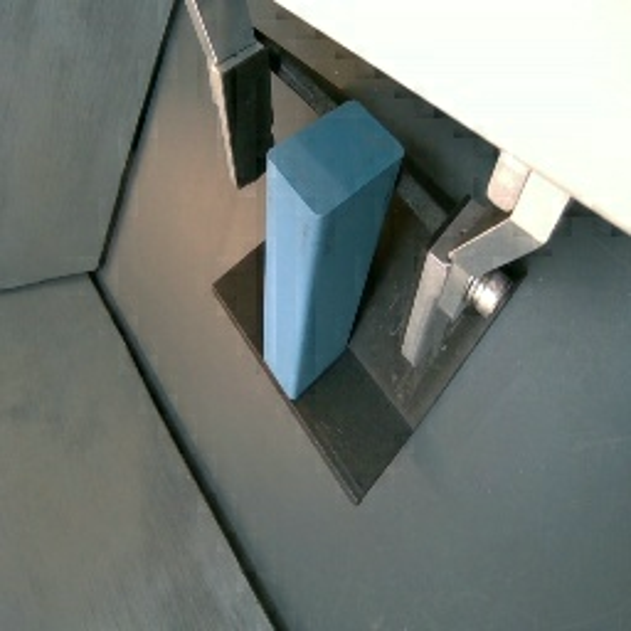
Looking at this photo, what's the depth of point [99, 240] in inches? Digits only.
13.2
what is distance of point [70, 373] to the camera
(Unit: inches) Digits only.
12.6
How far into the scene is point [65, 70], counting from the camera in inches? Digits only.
11.0
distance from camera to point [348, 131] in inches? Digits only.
5.0
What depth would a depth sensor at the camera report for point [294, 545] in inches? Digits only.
9.9
